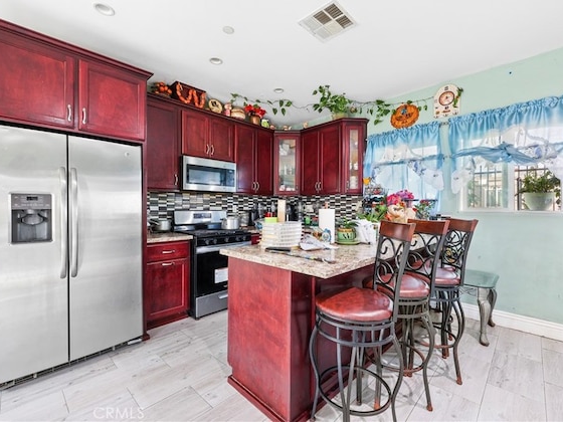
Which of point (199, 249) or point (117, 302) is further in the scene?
point (199, 249)

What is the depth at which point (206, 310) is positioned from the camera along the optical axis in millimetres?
3058

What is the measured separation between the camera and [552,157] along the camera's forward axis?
2348 millimetres

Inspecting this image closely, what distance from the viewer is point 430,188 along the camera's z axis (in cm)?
312

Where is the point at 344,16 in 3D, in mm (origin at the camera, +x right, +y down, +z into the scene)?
(483, -1486, 2051)

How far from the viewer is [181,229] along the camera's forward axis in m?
3.52

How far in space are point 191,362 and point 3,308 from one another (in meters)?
1.28

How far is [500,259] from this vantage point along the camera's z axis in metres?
2.73

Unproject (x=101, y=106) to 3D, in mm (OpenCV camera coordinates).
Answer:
(-1449, -846, 2240)

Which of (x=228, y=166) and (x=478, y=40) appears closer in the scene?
(x=478, y=40)

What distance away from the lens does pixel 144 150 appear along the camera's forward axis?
248 cm

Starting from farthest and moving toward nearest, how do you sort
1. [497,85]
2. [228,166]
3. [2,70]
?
[228,166]
[497,85]
[2,70]

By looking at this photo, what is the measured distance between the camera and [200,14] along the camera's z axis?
6.80ft

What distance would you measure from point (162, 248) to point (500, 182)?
11.7 ft

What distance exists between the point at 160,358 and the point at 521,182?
3.73 meters

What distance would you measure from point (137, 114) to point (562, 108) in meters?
3.77

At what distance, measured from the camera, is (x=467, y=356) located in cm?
217

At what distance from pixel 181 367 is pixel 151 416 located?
1.61 feet

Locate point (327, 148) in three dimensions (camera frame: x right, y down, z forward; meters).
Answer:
(0.69, -0.93, 4.00)

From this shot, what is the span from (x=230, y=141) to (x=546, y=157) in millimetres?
3449

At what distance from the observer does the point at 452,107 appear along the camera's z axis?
118 inches

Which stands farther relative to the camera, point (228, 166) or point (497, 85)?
point (228, 166)

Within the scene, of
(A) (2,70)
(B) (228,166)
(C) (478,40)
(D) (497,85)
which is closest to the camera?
(A) (2,70)
